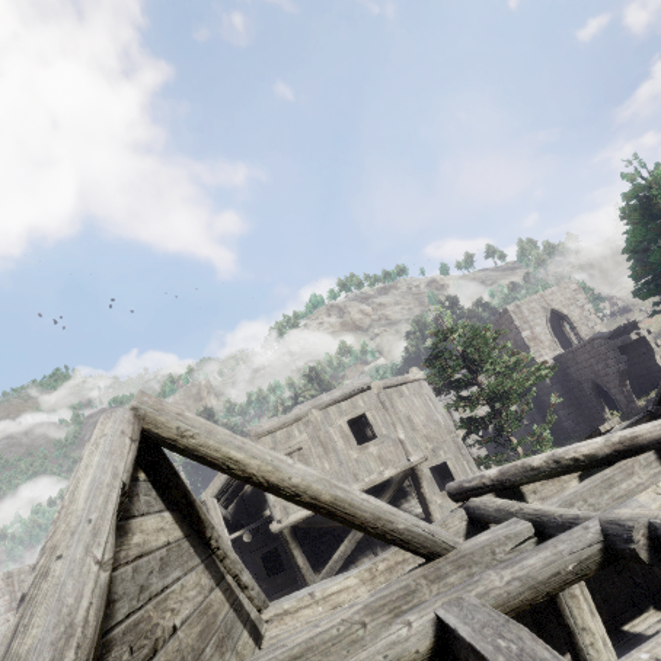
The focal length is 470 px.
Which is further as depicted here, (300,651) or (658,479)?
(658,479)

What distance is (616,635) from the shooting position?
813 cm

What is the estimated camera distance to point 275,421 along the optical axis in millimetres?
15379

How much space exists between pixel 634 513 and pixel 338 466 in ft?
36.2

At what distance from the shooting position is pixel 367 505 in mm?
5877

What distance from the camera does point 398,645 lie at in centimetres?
436

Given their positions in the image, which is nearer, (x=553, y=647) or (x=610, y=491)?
(x=610, y=491)

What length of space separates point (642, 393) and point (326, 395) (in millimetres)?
24219

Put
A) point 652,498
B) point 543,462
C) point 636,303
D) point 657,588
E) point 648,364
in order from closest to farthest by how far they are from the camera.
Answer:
point 652,498
point 543,462
point 657,588
point 648,364
point 636,303

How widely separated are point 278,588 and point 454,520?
12.2 meters

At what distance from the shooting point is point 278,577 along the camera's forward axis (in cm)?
1805

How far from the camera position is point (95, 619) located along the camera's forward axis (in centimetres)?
258

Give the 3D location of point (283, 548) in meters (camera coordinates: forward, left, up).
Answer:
(18.41, 1.82, -8.61)

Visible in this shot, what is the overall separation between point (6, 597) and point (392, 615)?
28.7 m

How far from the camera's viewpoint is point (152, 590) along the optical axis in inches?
162

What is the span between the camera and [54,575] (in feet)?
8.86

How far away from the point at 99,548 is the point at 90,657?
0.69 meters

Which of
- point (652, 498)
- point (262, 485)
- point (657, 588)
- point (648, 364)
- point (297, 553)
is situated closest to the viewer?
point (262, 485)

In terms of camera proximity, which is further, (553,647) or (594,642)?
(553,647)

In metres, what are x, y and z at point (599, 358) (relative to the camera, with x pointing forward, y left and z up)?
(26.95, -15.99, -1.75)

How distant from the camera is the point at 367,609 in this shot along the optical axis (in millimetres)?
5808

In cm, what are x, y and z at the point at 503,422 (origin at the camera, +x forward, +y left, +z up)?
(2018, -764, -412)

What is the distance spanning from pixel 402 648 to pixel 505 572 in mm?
1260
